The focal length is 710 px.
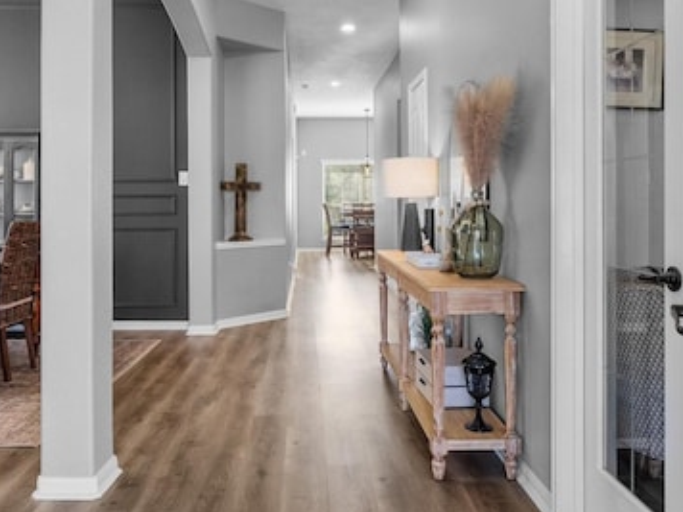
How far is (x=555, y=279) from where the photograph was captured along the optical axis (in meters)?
2.38

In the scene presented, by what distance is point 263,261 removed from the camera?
6.48 m

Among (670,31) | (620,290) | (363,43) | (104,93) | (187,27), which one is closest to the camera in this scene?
(670,31)

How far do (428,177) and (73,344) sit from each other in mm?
2071

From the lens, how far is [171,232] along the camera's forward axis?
605 cm

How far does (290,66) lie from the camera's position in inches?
358

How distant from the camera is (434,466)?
8.98 ft

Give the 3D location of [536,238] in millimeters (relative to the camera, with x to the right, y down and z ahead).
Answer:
(702, -66, 2590)

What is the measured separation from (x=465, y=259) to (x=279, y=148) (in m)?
4.23

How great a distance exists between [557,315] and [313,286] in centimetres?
672

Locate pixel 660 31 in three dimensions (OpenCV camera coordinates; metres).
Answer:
(0.84, -0.59, 1.87)

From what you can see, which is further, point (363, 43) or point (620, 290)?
point (363, 43)

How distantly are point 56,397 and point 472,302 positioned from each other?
61.5 inches

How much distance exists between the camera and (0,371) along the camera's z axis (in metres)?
4.46

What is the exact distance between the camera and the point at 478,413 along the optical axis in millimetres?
2832

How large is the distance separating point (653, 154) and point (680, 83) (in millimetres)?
241

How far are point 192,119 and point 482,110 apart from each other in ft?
11.8

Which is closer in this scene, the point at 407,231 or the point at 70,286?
the point at 70,286

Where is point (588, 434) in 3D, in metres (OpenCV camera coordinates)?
(0.79, 0.57, 2.34)

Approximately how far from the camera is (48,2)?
2504mm

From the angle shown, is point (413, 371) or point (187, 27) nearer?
point (413, 371)

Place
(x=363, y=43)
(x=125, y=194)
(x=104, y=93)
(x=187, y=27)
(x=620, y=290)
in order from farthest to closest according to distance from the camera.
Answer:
(x=363, y=43) → (x=125, y=194) → (x=187, y=27) → (x=104, y=93) → (x=620, y=290)

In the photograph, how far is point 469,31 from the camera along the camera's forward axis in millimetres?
3380
